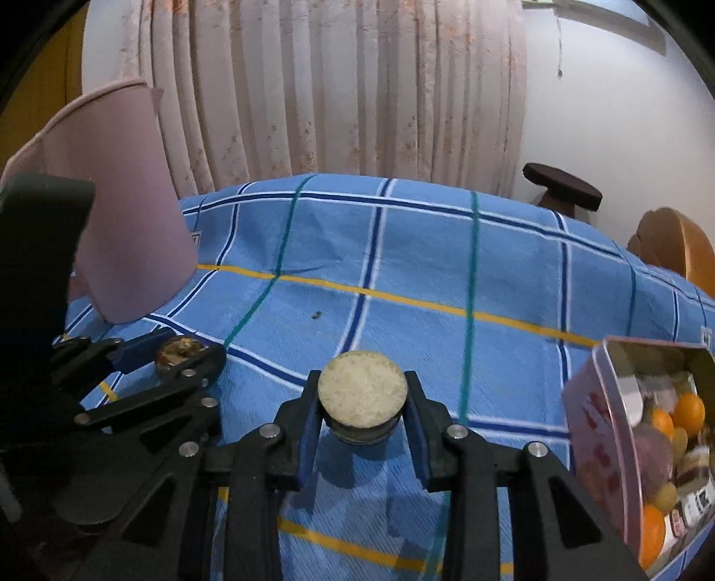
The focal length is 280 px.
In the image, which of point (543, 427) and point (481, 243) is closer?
point (543, 427)

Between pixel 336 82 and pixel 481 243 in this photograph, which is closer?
pixel 481 243

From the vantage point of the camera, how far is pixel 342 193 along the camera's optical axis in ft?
0.730

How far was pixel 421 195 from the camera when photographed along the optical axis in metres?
0.210

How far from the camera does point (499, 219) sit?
7.41 inches

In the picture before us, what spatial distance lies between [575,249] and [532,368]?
104 millimetres

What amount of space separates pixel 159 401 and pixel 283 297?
132 mm

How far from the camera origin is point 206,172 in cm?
64.6

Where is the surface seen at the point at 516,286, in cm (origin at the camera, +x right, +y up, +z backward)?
(11.6, 1.6, -18.0)

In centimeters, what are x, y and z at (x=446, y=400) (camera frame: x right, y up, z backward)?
(4.8, -5.2, -14.3)

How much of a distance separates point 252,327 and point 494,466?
172 mm

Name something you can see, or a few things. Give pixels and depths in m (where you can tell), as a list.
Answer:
- pink tin (594, 424)
- dark stool (563, 188): 1.247 m

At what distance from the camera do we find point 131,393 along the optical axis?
5.32 inches

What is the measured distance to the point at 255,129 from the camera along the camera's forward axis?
0.699 meters

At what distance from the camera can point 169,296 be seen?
215 mm

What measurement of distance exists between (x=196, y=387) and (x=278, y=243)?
0.513ft

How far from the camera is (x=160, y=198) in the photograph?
0.599 feet

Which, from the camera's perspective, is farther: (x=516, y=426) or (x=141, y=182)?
(x=141, y=182)
